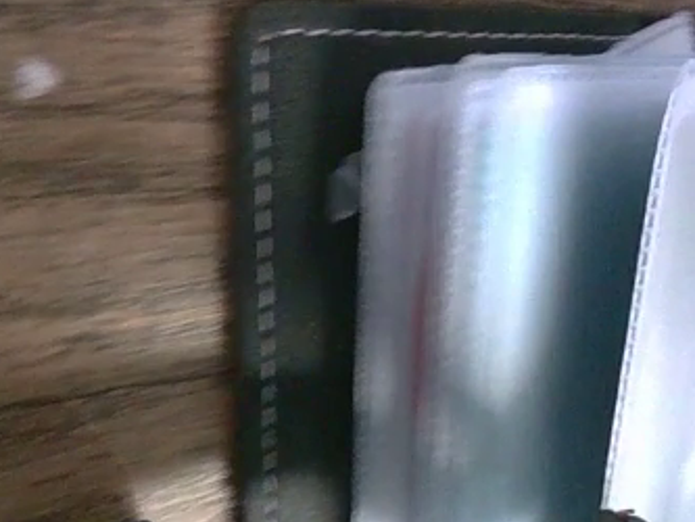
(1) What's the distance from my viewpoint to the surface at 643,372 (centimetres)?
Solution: About 10 cm from the camera.
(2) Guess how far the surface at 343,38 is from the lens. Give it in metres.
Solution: Estimated at 0.09 m.
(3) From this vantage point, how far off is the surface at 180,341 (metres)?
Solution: It's 0.09 m away.
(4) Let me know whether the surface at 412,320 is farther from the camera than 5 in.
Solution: no
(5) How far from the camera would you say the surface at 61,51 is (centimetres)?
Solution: That's 8 cm.
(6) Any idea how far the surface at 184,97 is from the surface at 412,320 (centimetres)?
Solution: Somewhere around 3 cm.
